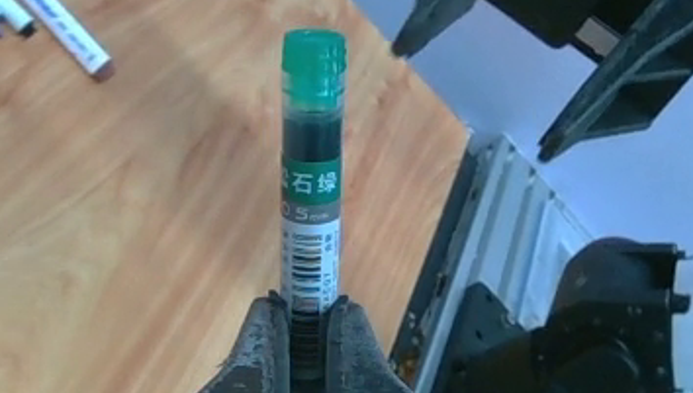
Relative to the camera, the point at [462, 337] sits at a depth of 22 inches.
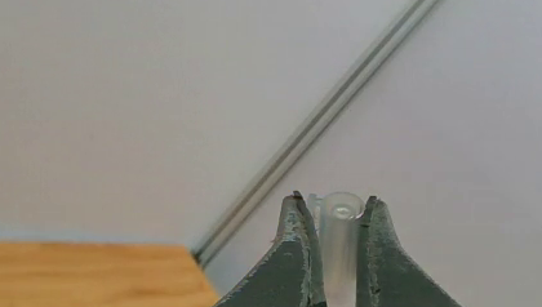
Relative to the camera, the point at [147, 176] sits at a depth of 30 inches.
